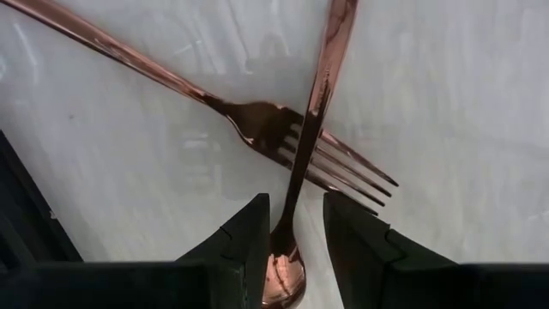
fingertip-to-spoon near (302,154) distance:
2.3 cm
fingertip-to-fork near (258,121) distance:
3.9 cm
